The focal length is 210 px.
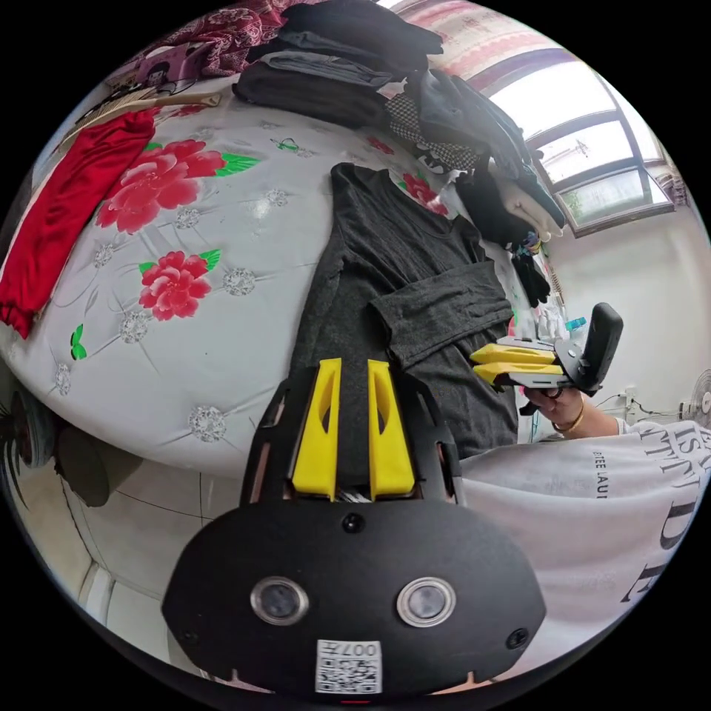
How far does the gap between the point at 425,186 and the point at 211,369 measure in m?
0.600

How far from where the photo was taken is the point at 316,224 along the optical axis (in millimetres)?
240

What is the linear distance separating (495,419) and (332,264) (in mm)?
421

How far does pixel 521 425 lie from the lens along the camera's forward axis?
1.579 feet

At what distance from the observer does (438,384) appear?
299 millimetres

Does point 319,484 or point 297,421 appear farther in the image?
point 297,421

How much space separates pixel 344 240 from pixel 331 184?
130 mm

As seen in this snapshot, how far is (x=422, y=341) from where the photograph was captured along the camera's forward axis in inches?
11.56

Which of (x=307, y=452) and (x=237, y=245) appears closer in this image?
(x=307, y=452)

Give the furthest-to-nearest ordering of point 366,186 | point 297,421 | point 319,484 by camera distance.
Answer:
point 366,186, point 297,421, point 319,484

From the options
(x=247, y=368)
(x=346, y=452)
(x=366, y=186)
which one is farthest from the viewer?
(x=366, y=186)

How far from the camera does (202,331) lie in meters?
0.162

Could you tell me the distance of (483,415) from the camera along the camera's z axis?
1.148ft

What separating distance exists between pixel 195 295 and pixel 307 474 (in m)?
0.202

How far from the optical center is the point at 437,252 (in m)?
0.355

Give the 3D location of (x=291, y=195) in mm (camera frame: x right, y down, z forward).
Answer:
(-92, -227, 225)

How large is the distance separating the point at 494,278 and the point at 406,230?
0.309 m

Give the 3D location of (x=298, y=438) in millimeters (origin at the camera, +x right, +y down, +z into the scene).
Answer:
(-23, 29, 74)

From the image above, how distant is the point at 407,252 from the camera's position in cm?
30.7

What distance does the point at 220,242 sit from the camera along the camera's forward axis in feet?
0.585

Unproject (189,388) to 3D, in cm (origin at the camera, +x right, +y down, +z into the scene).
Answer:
(-15.1, 2.5, 14.9)

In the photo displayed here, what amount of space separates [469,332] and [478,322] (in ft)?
0.163

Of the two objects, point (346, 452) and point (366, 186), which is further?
point (366, 186)
